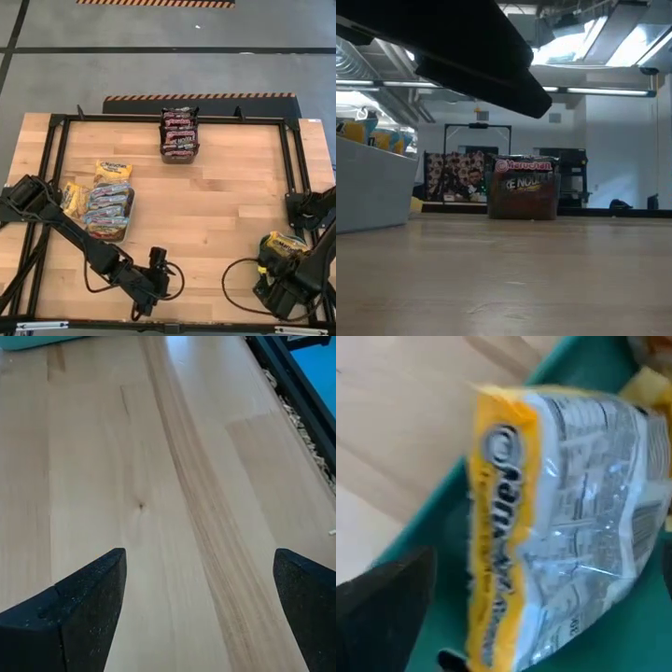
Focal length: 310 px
Query: How much lateral travel brings the tool tip in line with the teal tray located at (x=456, y=512)?
Result: 49 millimetres to the left
Query: Along the approach direction, how far is the teal tray located at (x=456, y=512) past the fingertips?
Result: about 70 millimetres
